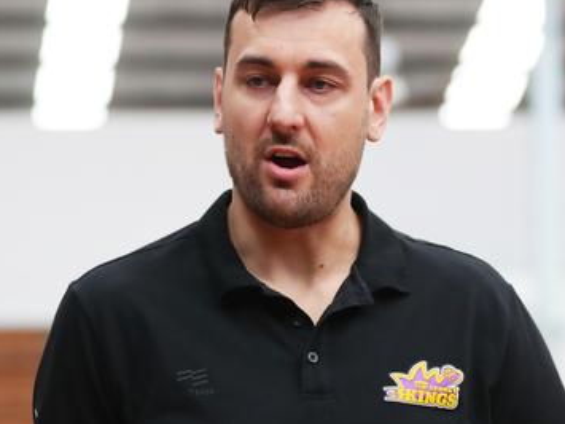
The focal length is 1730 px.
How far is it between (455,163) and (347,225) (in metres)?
10.4

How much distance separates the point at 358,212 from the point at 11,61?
1472cm

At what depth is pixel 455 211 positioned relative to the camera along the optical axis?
12361mm

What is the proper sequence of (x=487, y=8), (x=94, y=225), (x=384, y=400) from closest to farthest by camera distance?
(x=384, y=400) → (x=94, y=225) → (x=487, y=8)

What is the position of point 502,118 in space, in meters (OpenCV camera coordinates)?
(2.23, -0.95, 17.55)

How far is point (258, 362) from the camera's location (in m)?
1.95

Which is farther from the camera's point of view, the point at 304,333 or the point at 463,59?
the point at 463,59

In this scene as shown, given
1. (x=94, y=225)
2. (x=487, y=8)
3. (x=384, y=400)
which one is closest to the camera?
(x=384, y=400)

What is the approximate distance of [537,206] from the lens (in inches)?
435

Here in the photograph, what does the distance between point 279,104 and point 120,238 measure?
1009 cm

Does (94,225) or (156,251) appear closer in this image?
(156,251)

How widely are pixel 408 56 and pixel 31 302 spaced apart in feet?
21.2

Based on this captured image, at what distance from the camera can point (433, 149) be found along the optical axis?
12.4m

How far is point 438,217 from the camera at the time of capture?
487 inches

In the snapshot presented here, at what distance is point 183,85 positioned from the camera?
1748 centimetres

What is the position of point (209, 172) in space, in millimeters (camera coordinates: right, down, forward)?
(-512, -273, 12155)

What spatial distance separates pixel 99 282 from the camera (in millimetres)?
2028

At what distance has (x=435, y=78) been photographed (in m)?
17.7

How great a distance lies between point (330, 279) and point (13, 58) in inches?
580

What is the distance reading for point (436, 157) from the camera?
1239 centimetres

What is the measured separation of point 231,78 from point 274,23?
0.08 m

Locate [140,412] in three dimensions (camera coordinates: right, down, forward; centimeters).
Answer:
(-16, 22, 195)
